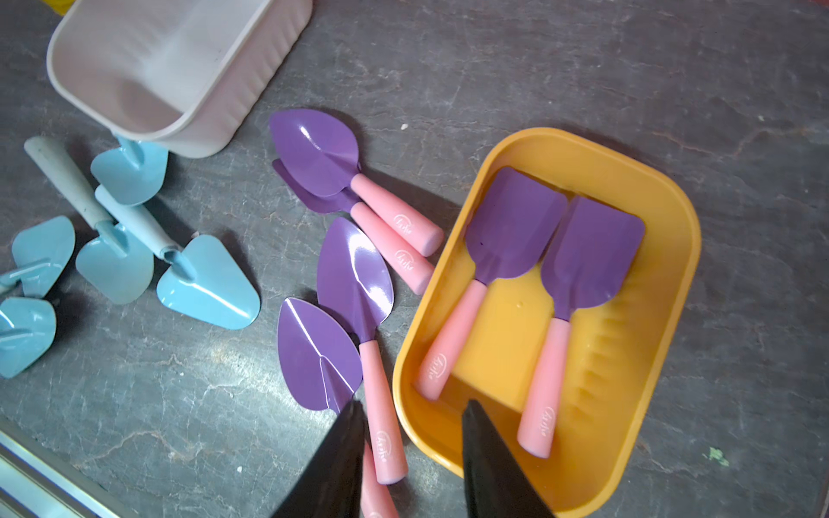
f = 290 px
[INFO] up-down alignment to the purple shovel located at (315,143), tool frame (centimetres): 4.9 up
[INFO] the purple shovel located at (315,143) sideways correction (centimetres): 9.8 to the left
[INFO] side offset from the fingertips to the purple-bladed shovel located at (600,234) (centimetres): 16.1 to the right
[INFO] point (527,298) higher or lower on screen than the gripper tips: higher
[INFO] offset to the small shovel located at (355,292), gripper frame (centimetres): 5.4 to the left / 7.1 down / 17.5 forward
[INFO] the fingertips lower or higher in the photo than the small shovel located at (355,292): lower
